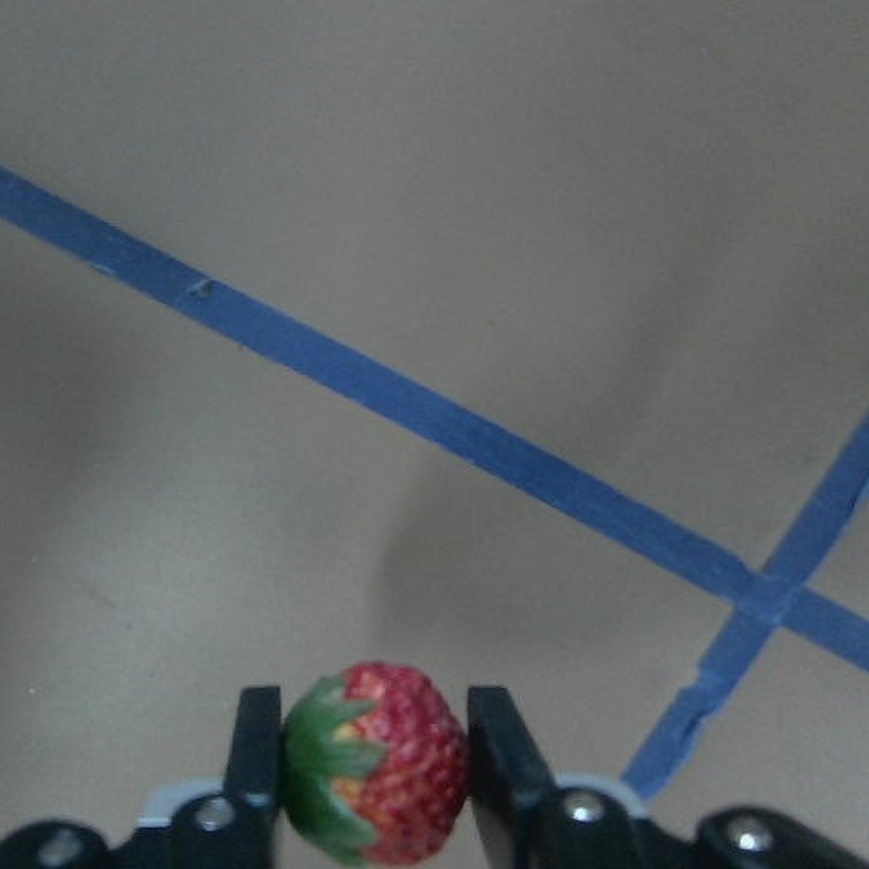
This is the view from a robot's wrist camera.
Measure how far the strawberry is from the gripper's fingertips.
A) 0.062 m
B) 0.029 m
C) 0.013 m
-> B
